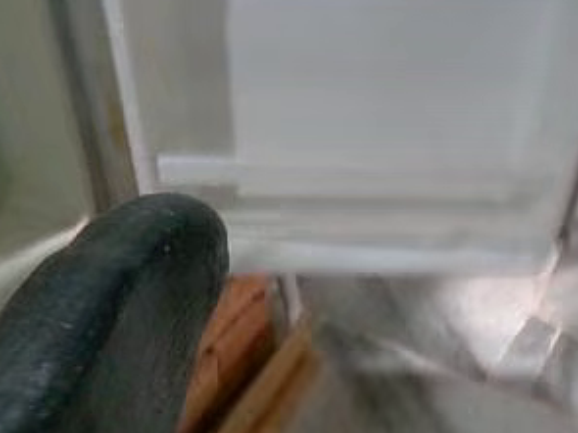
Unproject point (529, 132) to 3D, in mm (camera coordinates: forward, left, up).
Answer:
(600, -187, 65)

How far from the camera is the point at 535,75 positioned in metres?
0.566

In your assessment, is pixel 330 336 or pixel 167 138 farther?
pixel 330 336

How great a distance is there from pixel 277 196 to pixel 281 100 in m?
0.087

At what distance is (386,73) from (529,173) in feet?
0.478

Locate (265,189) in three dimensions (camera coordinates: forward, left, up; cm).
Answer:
(65.7, 1.8, 2.2)

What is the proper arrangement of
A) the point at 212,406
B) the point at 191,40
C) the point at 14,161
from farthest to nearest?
the point at 212,406
the point at 14,161
the point at 191,40

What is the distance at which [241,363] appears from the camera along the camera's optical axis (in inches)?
34.67

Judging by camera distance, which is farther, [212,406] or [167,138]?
[212,406]

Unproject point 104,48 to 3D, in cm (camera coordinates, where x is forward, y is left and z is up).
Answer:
(62.4, 13.7, 12.7)

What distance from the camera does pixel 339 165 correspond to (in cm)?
64.7

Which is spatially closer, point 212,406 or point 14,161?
point 14,161

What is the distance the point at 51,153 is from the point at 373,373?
47.9 cm

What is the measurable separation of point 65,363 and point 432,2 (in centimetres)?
51.1

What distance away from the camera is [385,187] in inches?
25.80

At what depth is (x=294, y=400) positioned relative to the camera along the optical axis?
3.079 ft

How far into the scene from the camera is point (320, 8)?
55.2 centimetres

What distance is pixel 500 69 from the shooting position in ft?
1.869

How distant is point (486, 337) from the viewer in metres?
0.994

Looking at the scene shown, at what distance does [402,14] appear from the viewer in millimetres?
548

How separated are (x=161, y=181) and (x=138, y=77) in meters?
0.096

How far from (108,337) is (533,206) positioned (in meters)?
0.601

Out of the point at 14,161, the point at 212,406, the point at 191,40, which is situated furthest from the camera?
the point at 212,406
